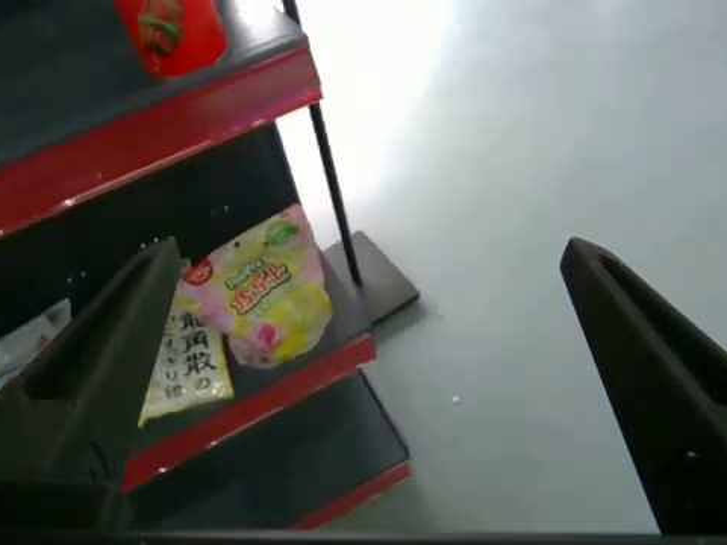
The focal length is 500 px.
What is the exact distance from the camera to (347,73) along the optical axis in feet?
6.628

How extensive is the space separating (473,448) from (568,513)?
220 millimetres

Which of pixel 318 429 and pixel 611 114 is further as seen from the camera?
pixel 611 114

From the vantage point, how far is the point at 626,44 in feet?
6.615

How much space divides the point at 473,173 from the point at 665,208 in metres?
0.563

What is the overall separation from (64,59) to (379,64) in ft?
5.887

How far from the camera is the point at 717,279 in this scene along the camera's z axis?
4.521ft

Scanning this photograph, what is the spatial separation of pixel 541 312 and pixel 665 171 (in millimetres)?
685

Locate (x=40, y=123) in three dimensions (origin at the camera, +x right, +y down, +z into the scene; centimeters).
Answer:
(-22.8, -10.6, 33.9)

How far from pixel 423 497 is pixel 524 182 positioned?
101.6 centimetres

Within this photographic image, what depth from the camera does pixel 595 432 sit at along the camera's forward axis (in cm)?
115.9

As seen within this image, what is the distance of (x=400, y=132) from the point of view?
1812 mm

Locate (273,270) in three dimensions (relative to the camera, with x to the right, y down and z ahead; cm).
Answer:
(-10.8, -0.3, 59.5)

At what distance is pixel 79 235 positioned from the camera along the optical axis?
2.348ft

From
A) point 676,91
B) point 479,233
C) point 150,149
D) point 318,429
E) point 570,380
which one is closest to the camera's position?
point 150,149

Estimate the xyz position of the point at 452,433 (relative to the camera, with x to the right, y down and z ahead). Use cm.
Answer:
(20.4, 37.4, 117.4)

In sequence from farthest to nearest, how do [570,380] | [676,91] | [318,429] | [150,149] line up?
[676,91] → [570,380] → [318,429] → [150,149]

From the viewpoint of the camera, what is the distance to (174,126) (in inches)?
13.65

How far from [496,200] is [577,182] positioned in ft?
0.875

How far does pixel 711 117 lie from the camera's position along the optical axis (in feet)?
5.748

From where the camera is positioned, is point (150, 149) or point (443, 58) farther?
point (443, 58)

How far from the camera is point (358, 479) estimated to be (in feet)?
3.180

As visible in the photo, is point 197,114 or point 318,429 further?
point 318,429
